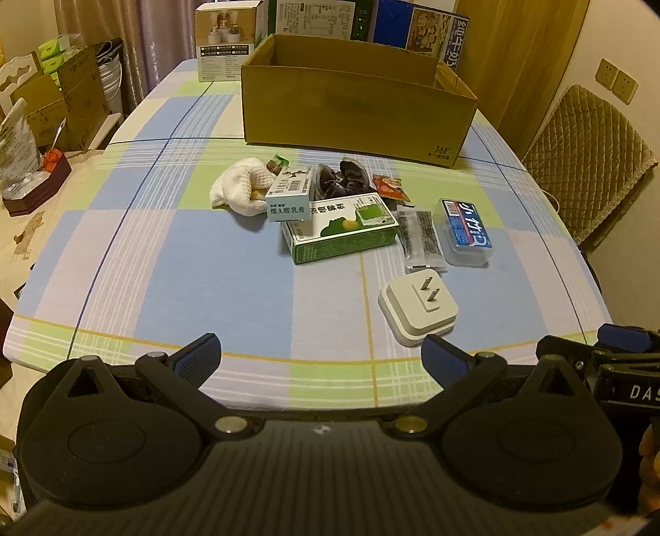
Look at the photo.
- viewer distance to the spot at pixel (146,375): 0.075 meters
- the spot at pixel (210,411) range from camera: 0.064 meters
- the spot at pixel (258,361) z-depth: 0.247 meters
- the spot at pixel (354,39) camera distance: 0.503 meters
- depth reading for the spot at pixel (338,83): 0.357 meters
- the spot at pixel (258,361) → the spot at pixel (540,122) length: 1.262 meters
